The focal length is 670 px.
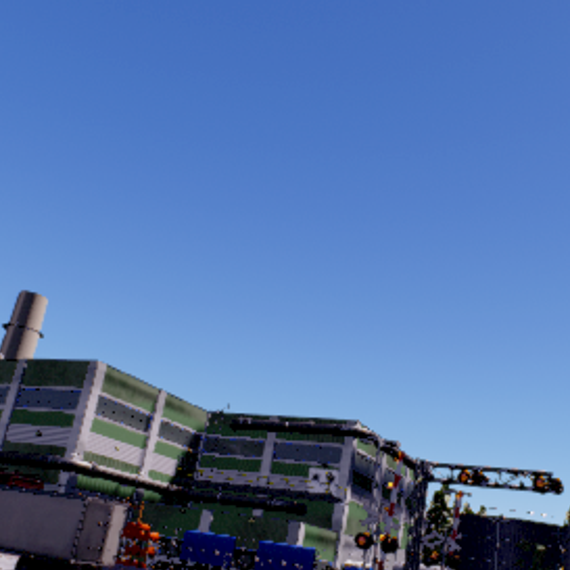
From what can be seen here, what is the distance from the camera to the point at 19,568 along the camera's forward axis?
29.6 m

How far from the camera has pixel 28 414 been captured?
55726 mm

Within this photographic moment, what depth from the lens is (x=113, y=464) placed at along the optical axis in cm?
5521

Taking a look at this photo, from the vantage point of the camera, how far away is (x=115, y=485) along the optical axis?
55.2 m

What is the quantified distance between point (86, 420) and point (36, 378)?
23.7ft

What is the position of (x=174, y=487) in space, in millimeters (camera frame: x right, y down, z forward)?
(-9792, 18823, 59469)

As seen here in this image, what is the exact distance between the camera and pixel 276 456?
61675mm

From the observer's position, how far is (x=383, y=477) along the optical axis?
6461 centimetres

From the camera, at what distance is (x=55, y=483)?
5132 cm

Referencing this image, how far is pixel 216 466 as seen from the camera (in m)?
64.0

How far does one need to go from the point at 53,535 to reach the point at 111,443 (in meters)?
26.2

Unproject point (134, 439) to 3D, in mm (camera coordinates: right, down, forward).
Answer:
(-12736, 13884, 57568)

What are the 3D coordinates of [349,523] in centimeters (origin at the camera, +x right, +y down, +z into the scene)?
(594, 2183, 5753)

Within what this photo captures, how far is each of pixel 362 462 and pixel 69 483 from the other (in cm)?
2570

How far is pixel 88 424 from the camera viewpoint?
2082 inches
